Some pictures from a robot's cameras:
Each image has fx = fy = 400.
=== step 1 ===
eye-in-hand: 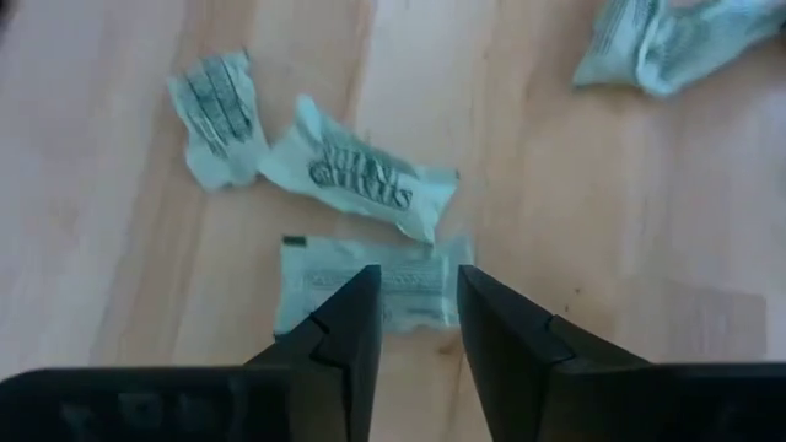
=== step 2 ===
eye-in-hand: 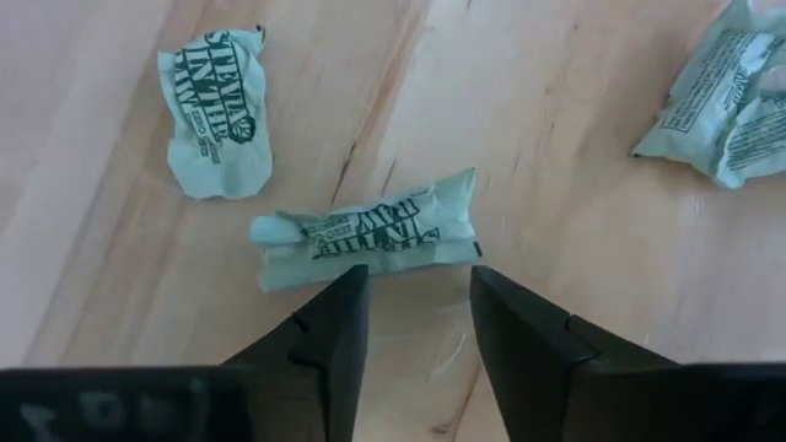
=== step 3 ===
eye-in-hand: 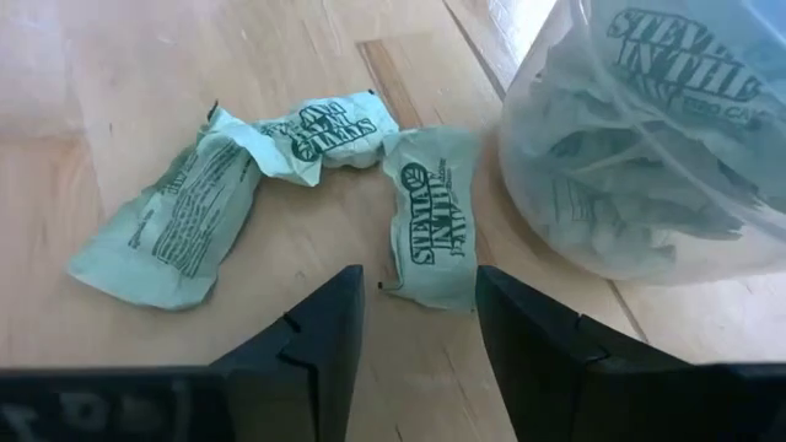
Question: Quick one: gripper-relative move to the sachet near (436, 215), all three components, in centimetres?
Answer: right by 0.2 cm, up by 1.6 cm, forward by 1.3 cm

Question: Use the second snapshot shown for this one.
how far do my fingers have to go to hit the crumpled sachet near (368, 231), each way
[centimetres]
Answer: left by 1.7 cm, up by 1.6 cm, back by 0.0 cm

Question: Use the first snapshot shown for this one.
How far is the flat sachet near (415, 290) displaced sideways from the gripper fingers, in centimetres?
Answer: left by 0.4 cm

